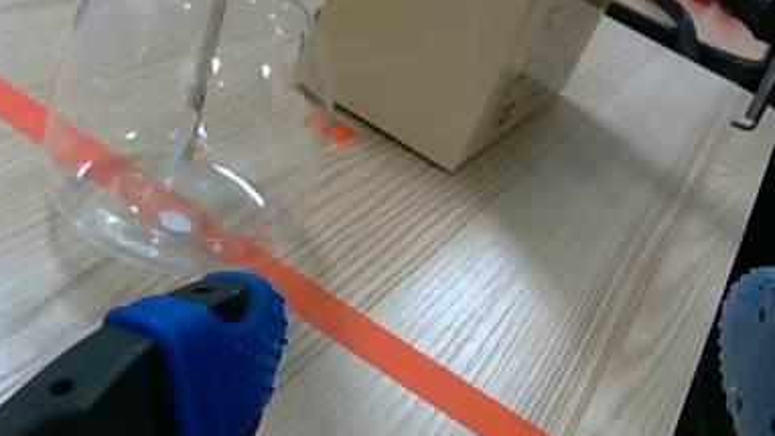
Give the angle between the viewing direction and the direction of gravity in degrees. 57
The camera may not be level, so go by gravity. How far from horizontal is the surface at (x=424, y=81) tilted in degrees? 89
